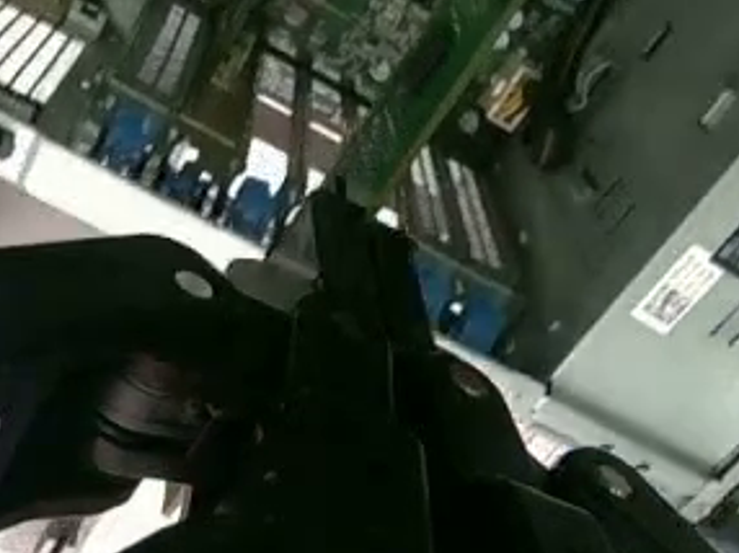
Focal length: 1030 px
delta depth pixel (47,546) vs pixel (693,399)? A rough figure will do. -> 209 mm
camera-to-pixel (499,249) minus camera-to-pixel (254,543)? A rough figure will do. -> 273 mm
Is pixel (474,146) more in the foreground than pixel (709,34)? Answer yes or no. -> no
